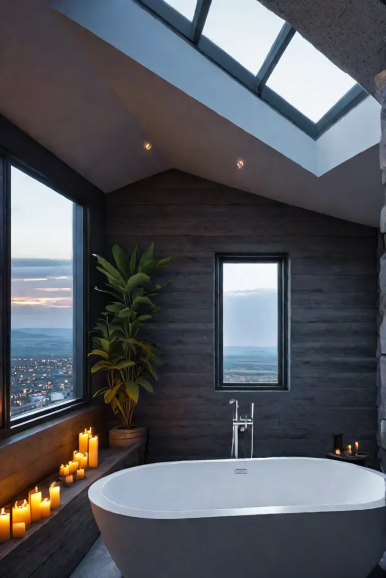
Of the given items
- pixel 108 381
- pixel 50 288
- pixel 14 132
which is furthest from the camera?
pixel 108 381

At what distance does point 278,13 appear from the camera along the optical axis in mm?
1554

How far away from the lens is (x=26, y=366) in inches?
122

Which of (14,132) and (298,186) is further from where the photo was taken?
(298,186)

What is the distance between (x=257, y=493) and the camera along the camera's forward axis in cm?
327

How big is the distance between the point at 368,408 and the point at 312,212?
1.74 m

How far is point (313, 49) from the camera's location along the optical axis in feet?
9.51

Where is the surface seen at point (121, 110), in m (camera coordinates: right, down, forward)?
(-0.47, -1.17, 3.32)

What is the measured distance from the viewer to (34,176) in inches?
127

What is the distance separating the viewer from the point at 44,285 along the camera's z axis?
339cm

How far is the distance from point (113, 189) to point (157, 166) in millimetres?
435

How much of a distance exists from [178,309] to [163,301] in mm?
151

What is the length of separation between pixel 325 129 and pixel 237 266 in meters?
1.61

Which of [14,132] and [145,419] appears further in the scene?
[145,419]

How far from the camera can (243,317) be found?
180 inches

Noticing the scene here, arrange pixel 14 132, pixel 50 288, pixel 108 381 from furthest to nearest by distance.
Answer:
pixel 108 381, pixel 50 288, pixel 14 132

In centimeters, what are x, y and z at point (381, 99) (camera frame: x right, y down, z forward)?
(57, -57, 153)

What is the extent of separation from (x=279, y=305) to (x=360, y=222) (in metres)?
0.99

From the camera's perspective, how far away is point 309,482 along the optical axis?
3277 millimetres

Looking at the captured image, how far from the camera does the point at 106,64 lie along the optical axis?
2828 mm

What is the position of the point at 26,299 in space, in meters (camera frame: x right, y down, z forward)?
(-1.03, 0.06, 3.13)

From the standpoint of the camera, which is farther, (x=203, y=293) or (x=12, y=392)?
(x=203, y=293)

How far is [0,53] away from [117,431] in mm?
2778
